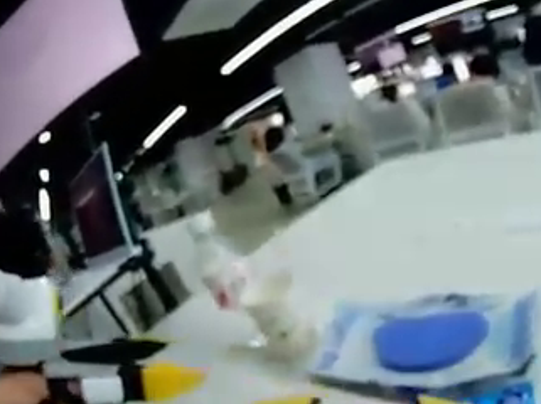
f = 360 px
point x=437, y=371 vs point x=376, y=238 nearer: point x=437, y=371
point x=511, y=320 depth (from camera) (centimeters): 23
more remote of point x=160, y=384 and point x=533, y=169: point x=533, y=169
nearer to lens (point x=513, y=283 / point x=423, y=288): point x=513, y=283
point x=511, y=320 ↔ point x=376, y=238 distance (centimeters): 35
point x=423, y=288 ↔ point x=160, y=384 distance (centimeters): 30
